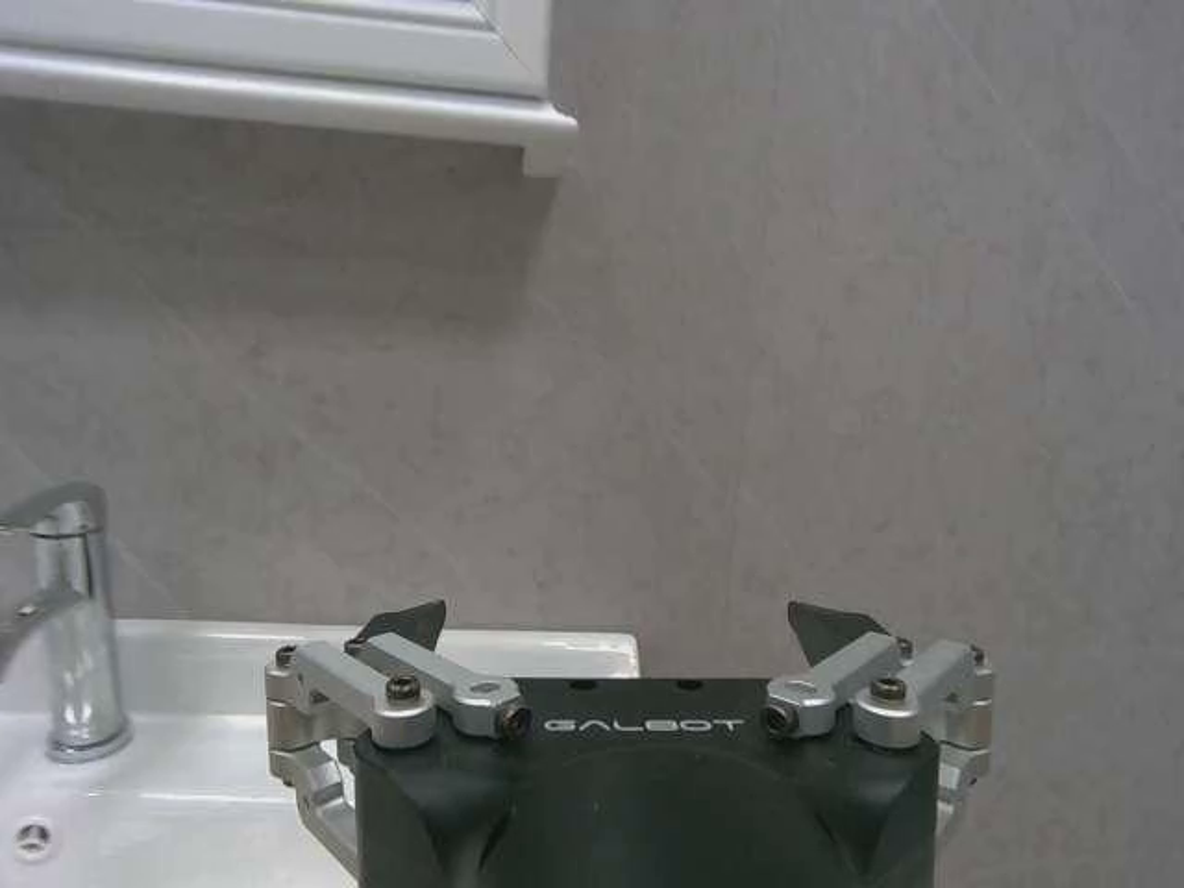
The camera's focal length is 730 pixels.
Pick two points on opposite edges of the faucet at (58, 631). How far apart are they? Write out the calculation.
True size: about 18.6 cm
Opposite edges: (43, 490), (72, 761)
Apparent size = sqrt((72 - 43)^2 + (761 - 490)^2) = 273 px
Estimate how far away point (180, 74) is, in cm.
39.3
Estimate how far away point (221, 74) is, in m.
0.40
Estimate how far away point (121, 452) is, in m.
0.53
